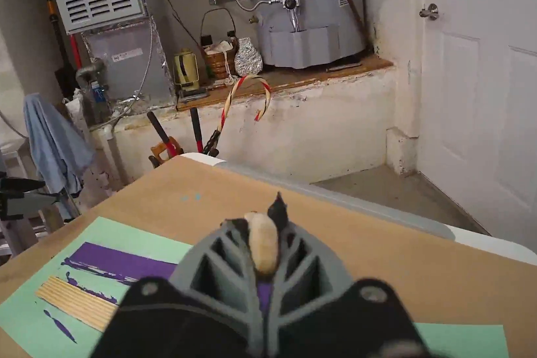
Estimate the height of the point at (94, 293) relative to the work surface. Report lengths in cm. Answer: It's 0.0 cm up.
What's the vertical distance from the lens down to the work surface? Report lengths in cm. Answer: The camera is at 31.1 cm.
